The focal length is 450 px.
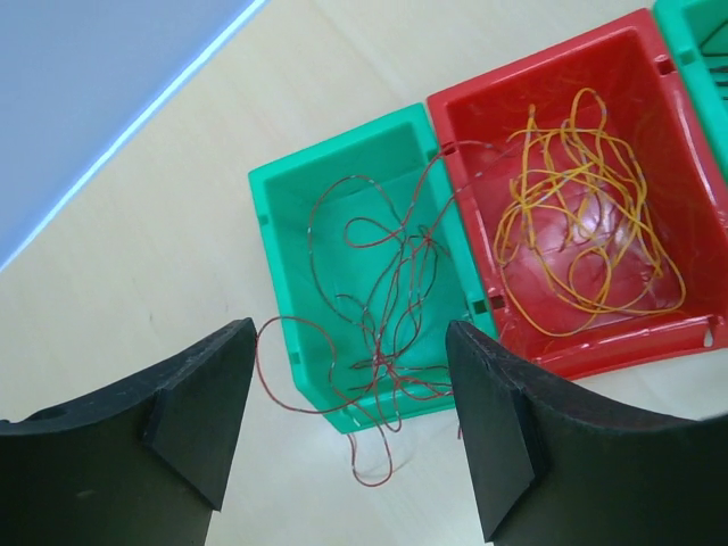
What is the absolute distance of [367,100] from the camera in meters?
0.350

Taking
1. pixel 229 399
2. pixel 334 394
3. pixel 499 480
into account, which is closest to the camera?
pixel 499 480

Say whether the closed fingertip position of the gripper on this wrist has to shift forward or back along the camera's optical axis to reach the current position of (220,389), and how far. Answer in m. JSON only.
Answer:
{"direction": "back", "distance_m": 0.037}

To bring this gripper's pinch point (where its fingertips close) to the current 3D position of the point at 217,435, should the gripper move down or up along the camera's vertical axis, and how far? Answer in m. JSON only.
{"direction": "down", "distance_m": 0.023}

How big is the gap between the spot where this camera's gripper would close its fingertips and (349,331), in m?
0.175

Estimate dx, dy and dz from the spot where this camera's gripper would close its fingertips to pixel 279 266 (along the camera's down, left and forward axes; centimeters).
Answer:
(-2.4, 4.8, 12.6)

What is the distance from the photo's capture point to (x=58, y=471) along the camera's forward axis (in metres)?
0.055

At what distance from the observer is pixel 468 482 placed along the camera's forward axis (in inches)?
11.97

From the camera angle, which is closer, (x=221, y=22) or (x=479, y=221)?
(x=479, y=221)

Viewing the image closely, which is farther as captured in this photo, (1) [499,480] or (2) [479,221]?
(2) [479,221]

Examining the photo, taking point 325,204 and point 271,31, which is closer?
point 325,204

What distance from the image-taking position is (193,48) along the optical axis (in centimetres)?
39.6

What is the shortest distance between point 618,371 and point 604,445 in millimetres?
270

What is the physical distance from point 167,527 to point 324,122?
0.326 m

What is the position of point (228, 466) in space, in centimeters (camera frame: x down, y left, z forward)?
(5.1, 3.8, 12.0)

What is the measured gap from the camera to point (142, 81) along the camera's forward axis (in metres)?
0.393

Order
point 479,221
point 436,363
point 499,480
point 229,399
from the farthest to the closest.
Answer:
point 436,363, point 479,221, point 229,399, point 499,480

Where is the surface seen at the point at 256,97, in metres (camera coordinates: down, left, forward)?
(-0.157, 0.096, 0.382)

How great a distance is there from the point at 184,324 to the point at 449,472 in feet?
0.814

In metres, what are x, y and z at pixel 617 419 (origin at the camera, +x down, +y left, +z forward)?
(0.021, -0.038, 0.067)

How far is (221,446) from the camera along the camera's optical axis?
114 mm

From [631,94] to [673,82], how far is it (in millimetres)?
29

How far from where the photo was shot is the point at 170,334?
389 millimetres

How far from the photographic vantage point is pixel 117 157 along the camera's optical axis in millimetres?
425

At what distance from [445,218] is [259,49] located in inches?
10.08

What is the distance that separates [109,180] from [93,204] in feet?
0.094

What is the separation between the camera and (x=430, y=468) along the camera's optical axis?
0.313 m
